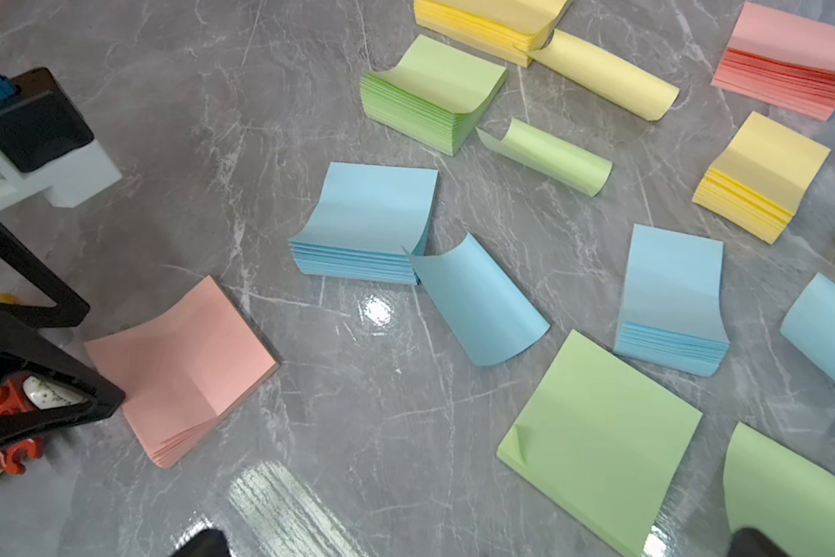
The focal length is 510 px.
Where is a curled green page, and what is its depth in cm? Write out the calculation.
Position in the image: (530, 147)
Edges: (506, 135), (606, 181)
Apparent size = √((606 - 506)² + (181 - 135)²) = 110 px
Physical size ≈ 7.3 cm
Distance from the camera = focal length × physical size / apparent size = 510 × 7.3 / 110 = 33.8 cm
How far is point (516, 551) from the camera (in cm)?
25.1
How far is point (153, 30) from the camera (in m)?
0.439
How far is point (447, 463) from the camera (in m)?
0.271
